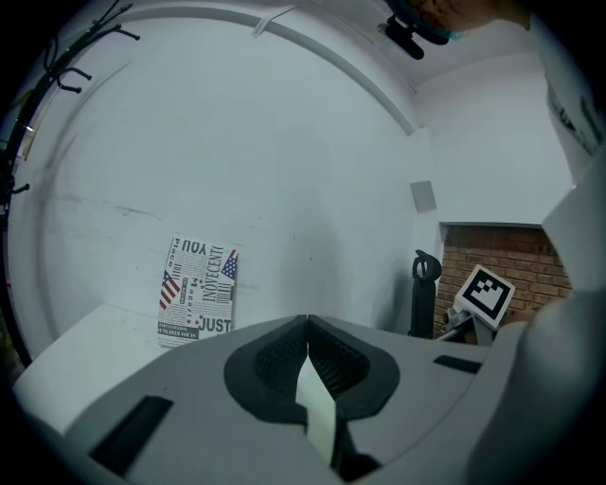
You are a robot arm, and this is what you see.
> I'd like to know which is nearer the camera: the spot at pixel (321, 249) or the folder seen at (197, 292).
The folder seen at (197, 292).
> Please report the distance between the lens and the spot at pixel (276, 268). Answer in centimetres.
44cm.
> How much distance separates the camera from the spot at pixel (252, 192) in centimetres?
39cm.
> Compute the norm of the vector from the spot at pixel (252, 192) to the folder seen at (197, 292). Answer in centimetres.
30cm.
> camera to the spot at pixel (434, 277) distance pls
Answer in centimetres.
64cm.
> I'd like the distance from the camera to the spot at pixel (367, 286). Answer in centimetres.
66cm.
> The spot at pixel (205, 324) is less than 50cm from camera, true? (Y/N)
Y.
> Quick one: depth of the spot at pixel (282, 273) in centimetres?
45cm.
